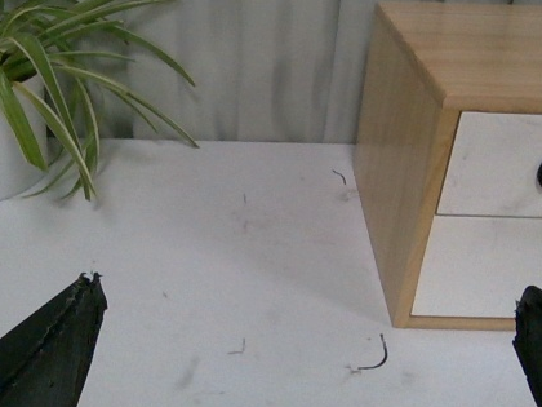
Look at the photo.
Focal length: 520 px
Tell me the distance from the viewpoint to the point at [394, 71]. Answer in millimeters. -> 451 mm
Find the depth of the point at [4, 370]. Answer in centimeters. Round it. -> 7 cm
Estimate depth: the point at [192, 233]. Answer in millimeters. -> 539 mm
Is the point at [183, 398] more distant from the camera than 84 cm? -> no
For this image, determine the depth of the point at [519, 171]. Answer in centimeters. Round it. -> 35 cm
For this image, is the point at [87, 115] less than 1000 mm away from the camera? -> yes
